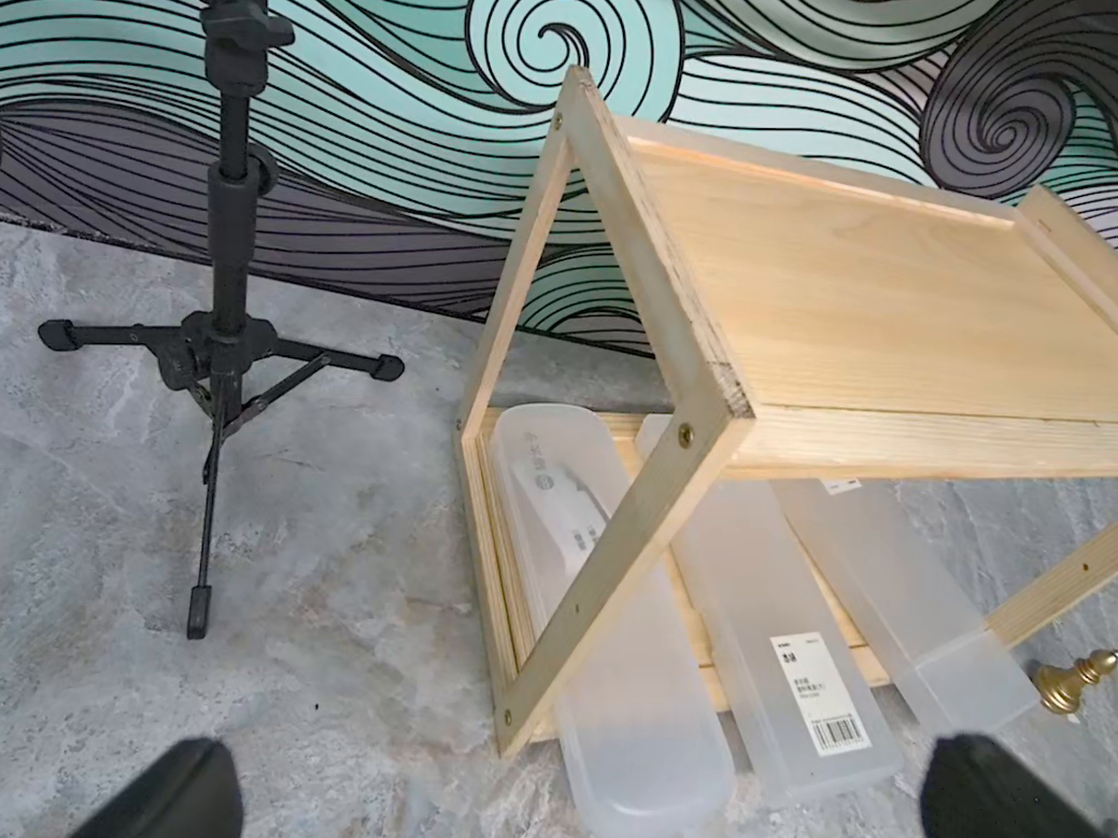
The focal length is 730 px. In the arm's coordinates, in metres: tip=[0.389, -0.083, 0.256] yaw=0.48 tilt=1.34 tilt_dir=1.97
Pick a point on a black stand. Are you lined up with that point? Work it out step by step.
Black stand: pixel (218, 338)
Spot straight below the gripper: below the picture
Error right in the picture ≈ -0.124 m
Error up in the picture ≈ 0.225 m
Picture right, in the arm's axes = (cos(yaw), sin(yaw)) = (cos(0.48), sin(0.48)) = (0.887, 0.462)
Picture up, in the arm's axes = (-sin(yaw), cos(yaw)) = (-0.462, 0.887)
Move = error right × picture right + error up × picture up = -0.124 × (0.887, 0.462) + 0.225 × (-0.462, 0.887) = (-0.214, 0.142) m
Goal = tip + move = (0.389, -0.083) + (-0.214, 0.142) = (0.175, 0.059) m
Distance to move = √((-0.214)² + 0.142²) = 0.257 m
Lined up (within 0.02 m)? 0.257 ≥ 0.02, so no
